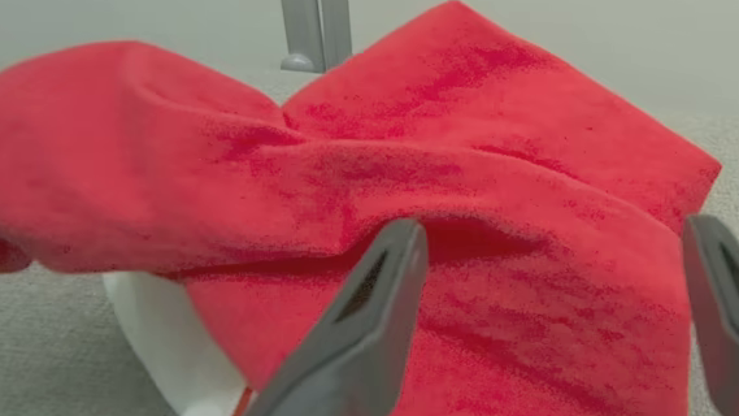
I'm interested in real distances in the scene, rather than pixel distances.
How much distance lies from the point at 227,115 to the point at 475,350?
3.22 inches

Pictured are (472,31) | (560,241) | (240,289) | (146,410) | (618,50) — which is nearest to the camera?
(560,241)

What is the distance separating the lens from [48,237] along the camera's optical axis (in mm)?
162

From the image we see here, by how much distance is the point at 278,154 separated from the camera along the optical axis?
16.2cm

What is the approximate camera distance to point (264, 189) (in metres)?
0.16

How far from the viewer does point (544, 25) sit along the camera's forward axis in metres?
0.68

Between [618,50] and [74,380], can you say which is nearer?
[74,380]

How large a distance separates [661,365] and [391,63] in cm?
11.7

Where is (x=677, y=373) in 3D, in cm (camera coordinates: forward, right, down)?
(14.0, 7.1, 4.0)

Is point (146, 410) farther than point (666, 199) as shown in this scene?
Yes

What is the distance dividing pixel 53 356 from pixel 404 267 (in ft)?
0.60

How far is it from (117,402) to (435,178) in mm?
133

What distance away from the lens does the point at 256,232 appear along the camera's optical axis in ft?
0.52

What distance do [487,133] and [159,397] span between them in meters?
0.13

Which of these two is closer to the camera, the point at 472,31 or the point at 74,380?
the point at 472,31

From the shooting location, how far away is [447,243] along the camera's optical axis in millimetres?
156

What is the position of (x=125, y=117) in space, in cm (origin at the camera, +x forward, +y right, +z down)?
(16.7, -5.6, -2.1)

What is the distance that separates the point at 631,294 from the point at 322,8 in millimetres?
660

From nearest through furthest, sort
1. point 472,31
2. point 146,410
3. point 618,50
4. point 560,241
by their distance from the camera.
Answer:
1. point 560,241
2. point 472,31
3. point 146,410
4. point 618,50

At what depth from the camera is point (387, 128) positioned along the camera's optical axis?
0.628ft

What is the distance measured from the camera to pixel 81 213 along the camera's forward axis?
0.520ft

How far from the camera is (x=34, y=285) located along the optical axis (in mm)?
269

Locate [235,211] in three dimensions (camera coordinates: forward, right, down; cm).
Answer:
(15.9, -2.9, 0.1)
